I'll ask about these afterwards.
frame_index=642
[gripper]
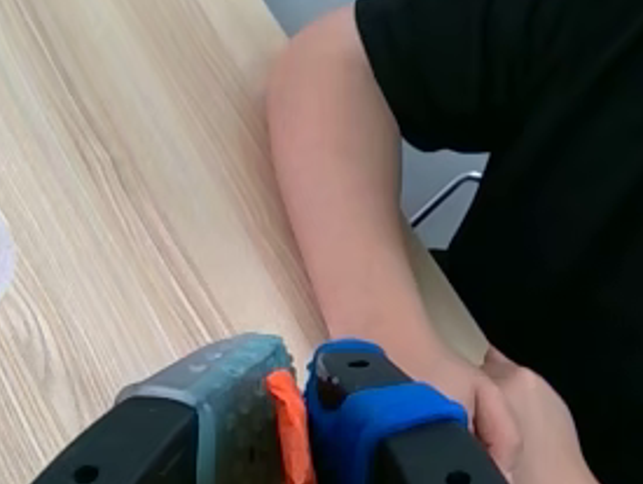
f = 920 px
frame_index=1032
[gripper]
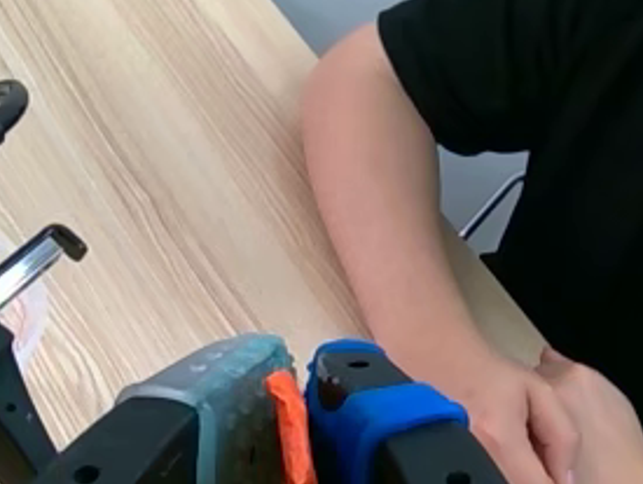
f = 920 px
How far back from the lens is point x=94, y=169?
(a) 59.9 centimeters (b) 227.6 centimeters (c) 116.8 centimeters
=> (a) 59.9 centimeters
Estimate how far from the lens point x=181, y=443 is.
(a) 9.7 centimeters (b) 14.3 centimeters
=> (a) 9.7 centimeters
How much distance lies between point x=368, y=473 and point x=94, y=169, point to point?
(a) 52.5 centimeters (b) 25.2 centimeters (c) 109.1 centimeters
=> (a) 52.5 centimeters
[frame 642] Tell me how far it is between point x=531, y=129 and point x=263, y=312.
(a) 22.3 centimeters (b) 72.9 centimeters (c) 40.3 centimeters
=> (a) 22.3 centimeters
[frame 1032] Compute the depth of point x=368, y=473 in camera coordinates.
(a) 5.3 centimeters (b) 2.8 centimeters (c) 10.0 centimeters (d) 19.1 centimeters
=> (c) 10.0 centimeters
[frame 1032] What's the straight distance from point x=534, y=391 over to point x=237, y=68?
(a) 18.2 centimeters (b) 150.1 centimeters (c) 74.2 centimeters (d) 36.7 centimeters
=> (d) 36.7 centimeters
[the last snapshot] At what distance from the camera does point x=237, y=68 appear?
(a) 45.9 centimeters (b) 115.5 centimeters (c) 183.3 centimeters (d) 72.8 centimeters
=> (d) 72.8 centimeters
